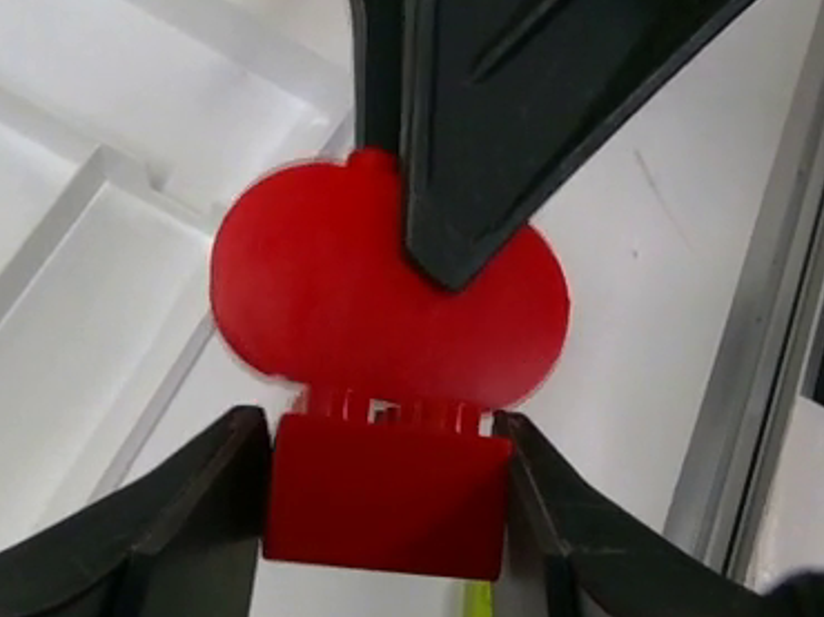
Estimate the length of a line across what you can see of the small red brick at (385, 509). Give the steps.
Physical span ≈ 2.2 cm
Endpoints: (379, 572), (395, 423)
Span in pixels = √((395 − 379)² + (572 − 423)²) = 150 px
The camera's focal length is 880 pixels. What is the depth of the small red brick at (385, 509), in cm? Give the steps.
Distance from the camera = focal length × physical span ÷ span in pixels = 880 × 2.2 ÷ 150 = 12.9 cm
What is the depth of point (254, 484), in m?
0.130
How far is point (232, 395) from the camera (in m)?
0.392
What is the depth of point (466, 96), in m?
0.147
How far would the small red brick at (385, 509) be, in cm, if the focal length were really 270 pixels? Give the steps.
Distance from the camera = focal length × physical span ÷ span in pixels = 270 × 2.2 ÷ 150 = 4.0 cm
